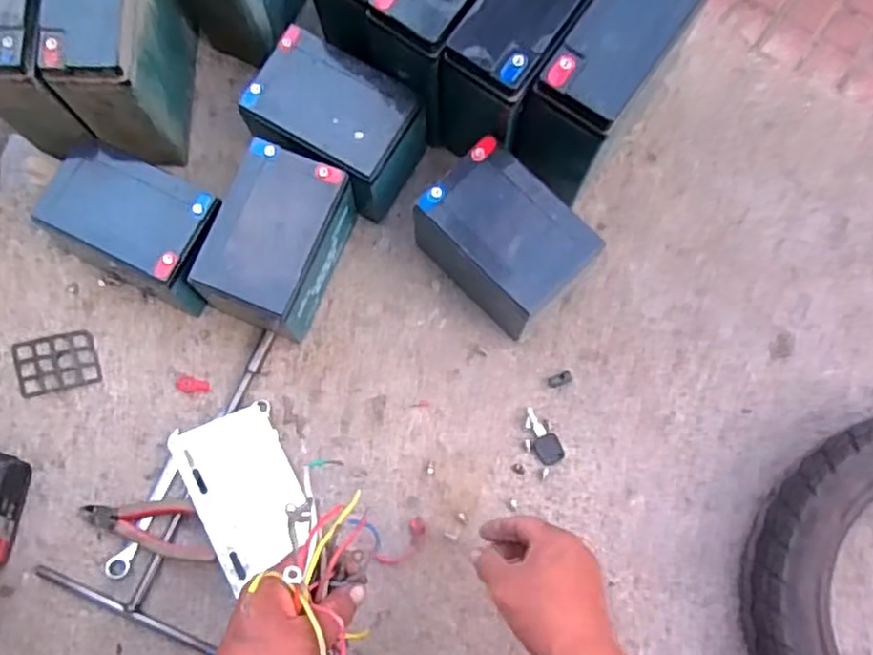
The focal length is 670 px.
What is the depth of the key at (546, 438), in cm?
66.2
